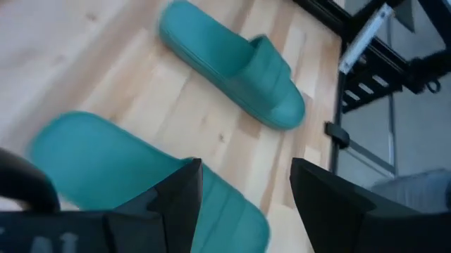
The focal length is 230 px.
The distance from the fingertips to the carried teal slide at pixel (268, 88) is 22.6 cm.
